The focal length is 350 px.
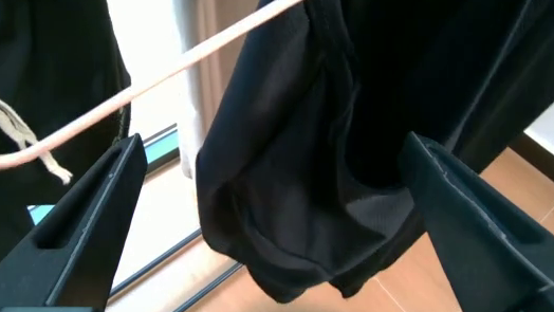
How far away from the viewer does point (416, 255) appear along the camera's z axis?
3.788 ft

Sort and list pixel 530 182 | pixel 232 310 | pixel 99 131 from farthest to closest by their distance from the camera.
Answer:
pixel 530 182
pixel 232 310
pixel 99 131

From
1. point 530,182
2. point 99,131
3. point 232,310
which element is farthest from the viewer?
point 530,182

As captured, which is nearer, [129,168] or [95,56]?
[129,168]

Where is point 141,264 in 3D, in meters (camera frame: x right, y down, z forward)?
(-0.428, 0.343, 1.043)

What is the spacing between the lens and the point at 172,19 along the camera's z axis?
0.548 m

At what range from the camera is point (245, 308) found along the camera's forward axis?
1.017 meters

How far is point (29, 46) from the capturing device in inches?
12.47

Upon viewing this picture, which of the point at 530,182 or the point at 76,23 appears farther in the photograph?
the point at 530,182

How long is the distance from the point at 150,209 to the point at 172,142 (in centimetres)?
25.7

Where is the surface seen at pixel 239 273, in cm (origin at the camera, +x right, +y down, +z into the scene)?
(-12.0, 36.8, 106.7)

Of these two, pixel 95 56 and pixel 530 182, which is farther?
pixel 530 182

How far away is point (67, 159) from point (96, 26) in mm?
172

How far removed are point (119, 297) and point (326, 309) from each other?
620 mm

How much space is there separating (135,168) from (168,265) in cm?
101.2

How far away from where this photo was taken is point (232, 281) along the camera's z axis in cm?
105.3

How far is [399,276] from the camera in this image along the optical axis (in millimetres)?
1110

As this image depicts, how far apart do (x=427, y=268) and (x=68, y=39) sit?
1.156 meters

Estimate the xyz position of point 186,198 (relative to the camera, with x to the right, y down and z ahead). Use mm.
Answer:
(-319, 148, 1184)

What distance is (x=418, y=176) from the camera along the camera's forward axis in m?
0.150

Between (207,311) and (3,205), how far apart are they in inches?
31.56

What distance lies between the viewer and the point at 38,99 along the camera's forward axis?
339mm

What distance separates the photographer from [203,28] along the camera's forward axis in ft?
1.937
